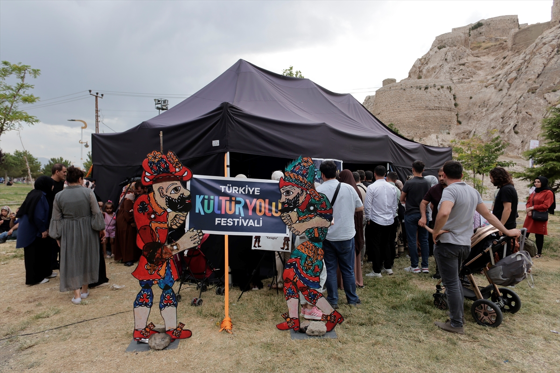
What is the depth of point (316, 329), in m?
3.062
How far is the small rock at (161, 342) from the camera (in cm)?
286.3
